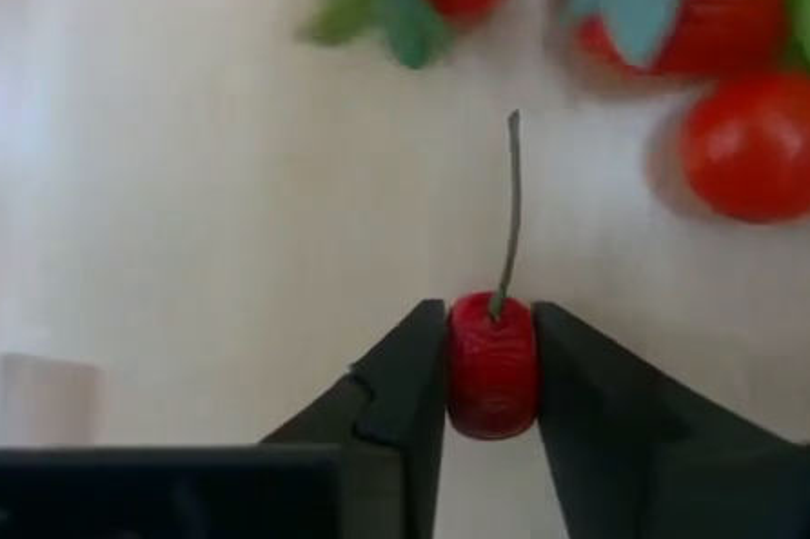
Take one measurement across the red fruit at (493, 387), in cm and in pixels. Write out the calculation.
Actual span ≈ 1.9 cm
Edges: (493, 320), (493, 438)
Apparent span = 438 - 320 = 118 px
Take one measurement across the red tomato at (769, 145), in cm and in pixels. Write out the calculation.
Actual span ≈ 2.3 cm
Edges: (755, 75), (784, 219)
Apparent span = √((784 - 755)² + (219 - 75)²) = 147 px
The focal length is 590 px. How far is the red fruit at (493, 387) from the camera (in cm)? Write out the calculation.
Distance = focal length · actual span / apparent span = 590 · 1.9 / 118 = 9.5 cm
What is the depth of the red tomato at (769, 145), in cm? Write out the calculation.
Distance = focal length · actual span / apparent span = 590 · 2.3 / 147 = 9.2 cm
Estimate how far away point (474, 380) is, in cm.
9.4
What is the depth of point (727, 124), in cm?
9.2
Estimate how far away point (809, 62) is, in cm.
9.2
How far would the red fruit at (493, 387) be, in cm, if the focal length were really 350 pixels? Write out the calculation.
Distance = focal length · actual span / apparent span = 350 · 1.9 / 118 = 5.6 cm
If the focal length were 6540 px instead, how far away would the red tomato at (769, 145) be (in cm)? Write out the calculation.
Distance = focal length · actual span / apparent span = 6540 · 2.3 / 147 = 102.3 cm
